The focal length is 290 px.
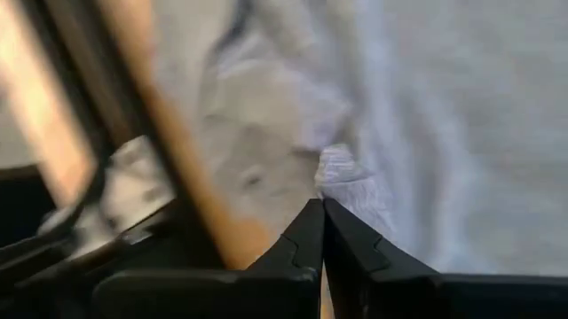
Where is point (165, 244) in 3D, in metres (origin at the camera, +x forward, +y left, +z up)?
(0.180, 0.076, -0.051)

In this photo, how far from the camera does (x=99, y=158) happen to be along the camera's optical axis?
0.225 metres

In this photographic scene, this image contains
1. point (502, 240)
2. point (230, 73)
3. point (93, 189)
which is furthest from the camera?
point (93, 189)

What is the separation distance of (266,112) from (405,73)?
72 millimetres

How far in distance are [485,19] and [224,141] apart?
14.2 cm

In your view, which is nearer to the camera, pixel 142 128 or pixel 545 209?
pixel 545 209

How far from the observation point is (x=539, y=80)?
109 mm

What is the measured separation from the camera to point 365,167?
0.450 feet

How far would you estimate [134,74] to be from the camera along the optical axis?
212 mm

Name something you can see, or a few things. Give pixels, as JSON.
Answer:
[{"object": "grey cloth", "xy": [342, 175]}]

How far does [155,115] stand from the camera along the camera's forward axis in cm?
21.2

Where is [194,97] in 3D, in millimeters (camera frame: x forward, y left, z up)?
(184, 59, 42)

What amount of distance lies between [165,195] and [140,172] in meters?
0.027

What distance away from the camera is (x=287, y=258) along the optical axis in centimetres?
6.2

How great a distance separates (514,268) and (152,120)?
9.00 inches

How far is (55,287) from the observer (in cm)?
13.4

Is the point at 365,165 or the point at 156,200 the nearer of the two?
the point at 365,165

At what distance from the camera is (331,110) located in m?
0.143
